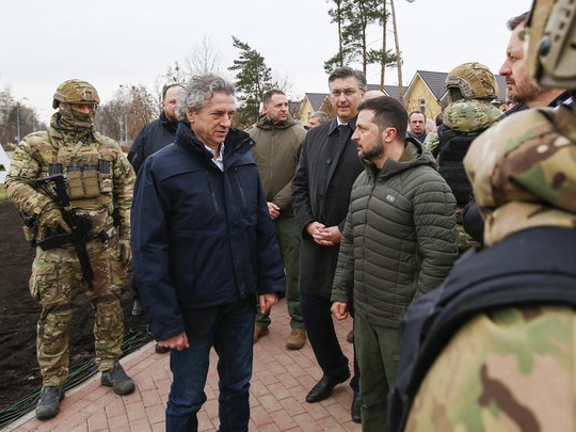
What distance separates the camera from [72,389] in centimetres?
404

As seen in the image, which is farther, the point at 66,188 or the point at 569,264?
the point at 66,188

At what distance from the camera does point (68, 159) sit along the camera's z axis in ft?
12.9

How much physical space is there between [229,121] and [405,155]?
1063mm

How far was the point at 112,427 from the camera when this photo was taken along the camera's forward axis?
11.4ft

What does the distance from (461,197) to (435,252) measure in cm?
75

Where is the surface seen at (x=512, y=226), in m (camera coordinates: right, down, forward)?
(0.33, 0.02, 0.72)

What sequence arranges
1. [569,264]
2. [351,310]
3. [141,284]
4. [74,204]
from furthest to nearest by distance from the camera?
[74,204] → [351,310] → [141,284] → [569,264]

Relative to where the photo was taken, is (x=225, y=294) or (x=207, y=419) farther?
(x=207, y=419)

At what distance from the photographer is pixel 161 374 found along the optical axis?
167 inches

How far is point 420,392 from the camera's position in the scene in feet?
2.55

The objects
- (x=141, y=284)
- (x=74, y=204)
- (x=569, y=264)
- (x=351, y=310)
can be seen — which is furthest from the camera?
(x=74, y=204)

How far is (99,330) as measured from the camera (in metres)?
4.09

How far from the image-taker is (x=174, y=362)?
2.79m

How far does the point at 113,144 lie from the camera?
4.22m

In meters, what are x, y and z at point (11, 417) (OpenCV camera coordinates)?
(-2.07, 1.51, 3.66)

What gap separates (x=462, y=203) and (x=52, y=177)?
9.73 ft

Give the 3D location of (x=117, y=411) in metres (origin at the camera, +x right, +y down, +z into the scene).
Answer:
(-1.28, 1.47, 3.68)

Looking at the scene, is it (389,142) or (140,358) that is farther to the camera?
(140,358)

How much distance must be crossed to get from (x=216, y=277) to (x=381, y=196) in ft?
3.38

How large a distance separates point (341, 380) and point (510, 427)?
3.46 m

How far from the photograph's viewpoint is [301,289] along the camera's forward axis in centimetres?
380

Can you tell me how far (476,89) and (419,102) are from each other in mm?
43074
